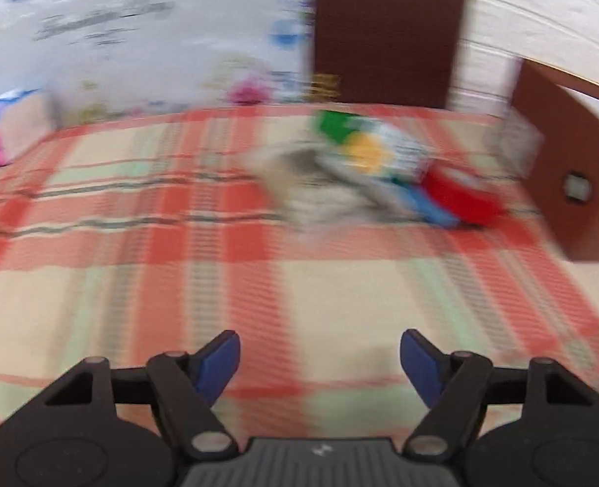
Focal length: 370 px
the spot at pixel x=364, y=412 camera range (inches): 5.7
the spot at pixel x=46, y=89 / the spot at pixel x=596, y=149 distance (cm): 56.3
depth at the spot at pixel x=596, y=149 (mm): 194
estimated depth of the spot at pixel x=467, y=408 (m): 0.068
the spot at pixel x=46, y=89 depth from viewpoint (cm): 34.7
